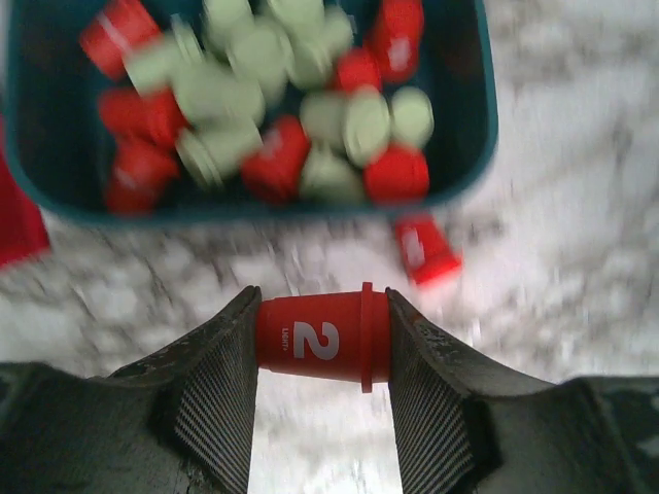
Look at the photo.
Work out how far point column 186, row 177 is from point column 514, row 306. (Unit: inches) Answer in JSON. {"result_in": 9.0}
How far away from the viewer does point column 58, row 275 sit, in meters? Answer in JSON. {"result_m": 0.243}
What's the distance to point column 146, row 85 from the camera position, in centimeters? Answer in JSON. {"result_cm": 23.3}
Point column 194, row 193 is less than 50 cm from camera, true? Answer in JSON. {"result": true}
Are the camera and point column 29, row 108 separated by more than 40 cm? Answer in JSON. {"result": false}
